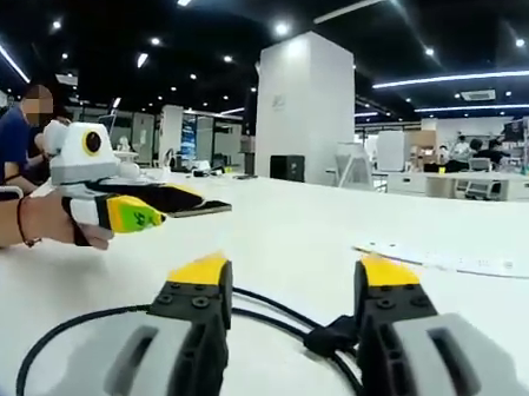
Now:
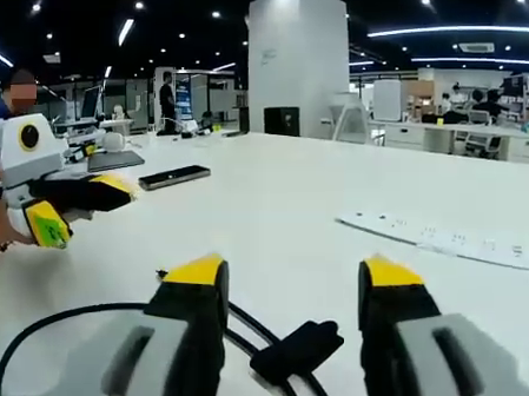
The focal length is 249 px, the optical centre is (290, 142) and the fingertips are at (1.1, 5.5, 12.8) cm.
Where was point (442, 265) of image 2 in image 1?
[443, 279]
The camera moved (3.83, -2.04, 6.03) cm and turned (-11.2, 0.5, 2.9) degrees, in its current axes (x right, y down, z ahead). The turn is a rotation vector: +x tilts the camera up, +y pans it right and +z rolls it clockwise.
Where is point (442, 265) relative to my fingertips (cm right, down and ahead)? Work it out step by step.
Same point in image 1: (443, 279)
Lens distortion: too large to triangulate
Estimated depth ≈ 20.5 cm
Right of the camera ≈ 16.2 cm
Down from the camera ≈ 13.2 cm
Offset = (right, down, depth) − fingertips = (16.2, 13.2, 20.5) − (1.1, 5.5, 12.8) = (15.1, 7.7, 7.7) cm
If I closed now, would that point be between the fingertips? no
